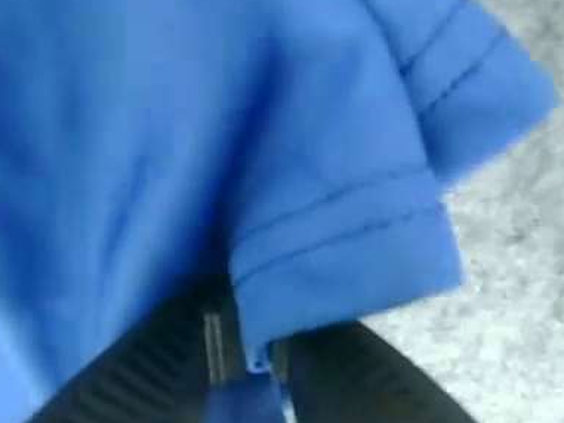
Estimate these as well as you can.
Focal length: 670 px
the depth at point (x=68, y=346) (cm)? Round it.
13
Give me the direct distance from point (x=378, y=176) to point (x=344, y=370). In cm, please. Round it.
3
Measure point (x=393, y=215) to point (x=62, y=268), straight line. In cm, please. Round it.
6
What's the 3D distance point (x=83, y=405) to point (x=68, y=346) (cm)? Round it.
3
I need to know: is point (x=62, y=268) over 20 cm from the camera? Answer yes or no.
No
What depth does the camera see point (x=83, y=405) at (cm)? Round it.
10
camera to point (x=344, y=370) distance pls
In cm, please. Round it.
10
